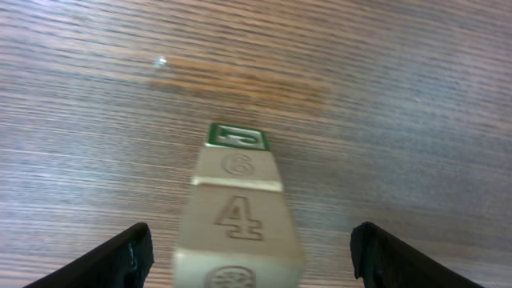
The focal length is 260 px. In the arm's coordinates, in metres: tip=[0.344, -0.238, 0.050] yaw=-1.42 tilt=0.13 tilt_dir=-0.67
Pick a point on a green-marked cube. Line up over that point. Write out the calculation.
Green-marked cube: at (232, 136)
Spot straight below the gripper: (246, 165)
Offset right in the image: about -0.008 m
Offset up in the image: about 0.023 m
Image right, in the arm's axes = (cos(yaw), sin(yaw)) = (cos(-1.42), sin(-1.42)) = (0.150, -0.989)
Image up, in the arm's axes = (-sin(yaw), cos(yaw)) = (0.989, 0.150)
Move = offset right * image right + offset up * image up = -0.008 * (0.150, -0.989) + 0.023 * (0.989, 0.150) = (0.022, 0.011) m
Goal = tip + move = (0.344, -0.238) + (0.022, 0.011) = (0.366, -0.227) m
Distance to move = sqrt(0.022^2 + 0.011^2) = 0.025 m
Lined up already (within 0.02 m)? 0.025 >= 0.02, so no
